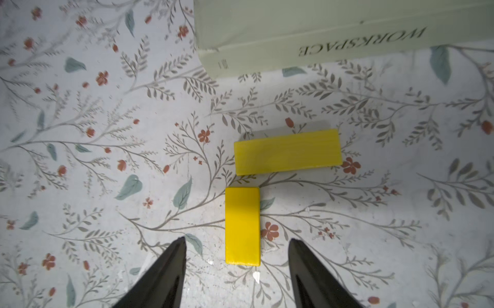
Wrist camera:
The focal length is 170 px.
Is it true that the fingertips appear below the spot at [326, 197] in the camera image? Yes
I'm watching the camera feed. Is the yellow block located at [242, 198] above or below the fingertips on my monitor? Above
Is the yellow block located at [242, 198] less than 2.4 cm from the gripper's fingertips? No
